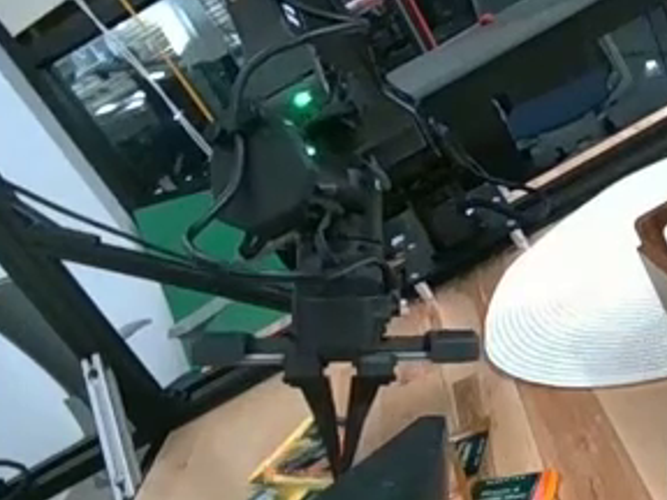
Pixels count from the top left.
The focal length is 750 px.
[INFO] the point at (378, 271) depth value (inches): 18.7
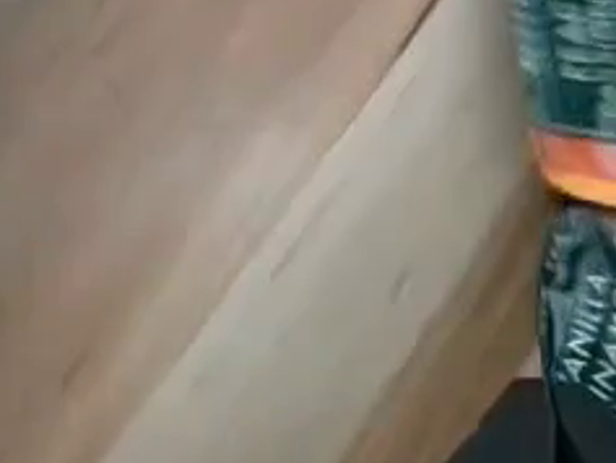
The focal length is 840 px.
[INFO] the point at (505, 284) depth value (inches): 5.0
